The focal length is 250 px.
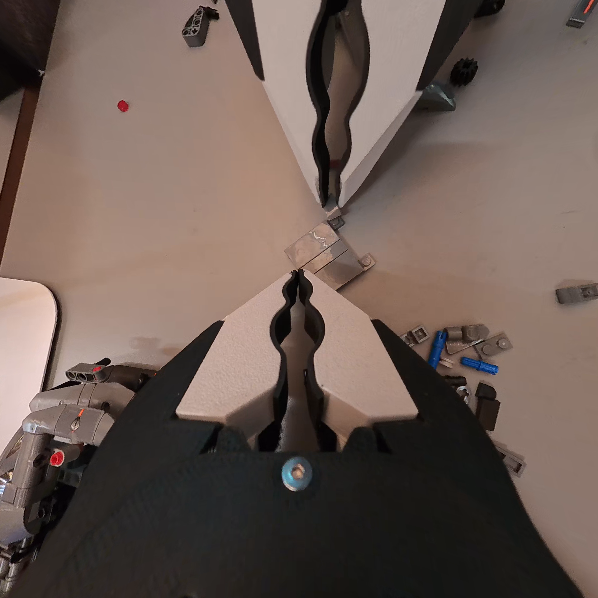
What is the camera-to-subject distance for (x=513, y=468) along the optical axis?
0.124 metres

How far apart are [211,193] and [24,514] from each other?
0.655 feet

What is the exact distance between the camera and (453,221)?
145 millimetres

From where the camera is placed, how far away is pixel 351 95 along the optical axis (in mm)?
167

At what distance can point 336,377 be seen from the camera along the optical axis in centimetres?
7.3

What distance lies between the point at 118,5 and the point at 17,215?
0.203 meters

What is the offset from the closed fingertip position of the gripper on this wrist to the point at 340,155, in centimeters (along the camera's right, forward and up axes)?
(2.7, 1.2, 7.8)

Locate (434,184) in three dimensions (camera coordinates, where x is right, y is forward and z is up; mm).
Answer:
(81, 150, 68)

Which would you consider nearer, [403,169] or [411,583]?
[411,583]

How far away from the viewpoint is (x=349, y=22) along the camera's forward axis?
0.168m

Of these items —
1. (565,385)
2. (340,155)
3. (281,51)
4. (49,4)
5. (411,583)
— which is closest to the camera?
(411,583)

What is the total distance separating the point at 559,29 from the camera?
0.475 feet

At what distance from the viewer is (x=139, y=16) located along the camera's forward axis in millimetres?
213

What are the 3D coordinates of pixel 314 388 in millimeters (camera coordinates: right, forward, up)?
(4, 71, -26)

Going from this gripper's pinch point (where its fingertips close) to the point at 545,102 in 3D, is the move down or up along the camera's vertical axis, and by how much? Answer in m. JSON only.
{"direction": "up", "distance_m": 0.096}

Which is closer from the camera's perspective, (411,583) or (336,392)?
(411,583)

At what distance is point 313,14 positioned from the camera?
0.270ft

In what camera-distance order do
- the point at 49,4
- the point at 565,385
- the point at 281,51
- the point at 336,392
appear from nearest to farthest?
the point at 336,392 < the point at 281,51 < the point at 565,385 < the point at 49,4

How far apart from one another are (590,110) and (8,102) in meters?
0.450

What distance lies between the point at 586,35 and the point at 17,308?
42.0 centimetres

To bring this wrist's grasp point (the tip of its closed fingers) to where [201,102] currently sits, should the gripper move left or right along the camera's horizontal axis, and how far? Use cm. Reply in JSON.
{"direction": "left", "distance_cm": 7.4}

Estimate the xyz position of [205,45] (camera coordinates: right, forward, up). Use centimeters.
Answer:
(-7.3, 19.6, 19.8)

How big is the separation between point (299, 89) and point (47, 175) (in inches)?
9.62

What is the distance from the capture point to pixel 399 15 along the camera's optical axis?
77 millimetres

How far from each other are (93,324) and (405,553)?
0.227m

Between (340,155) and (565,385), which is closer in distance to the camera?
(565,385)

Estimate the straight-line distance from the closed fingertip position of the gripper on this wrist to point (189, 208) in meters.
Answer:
0.099
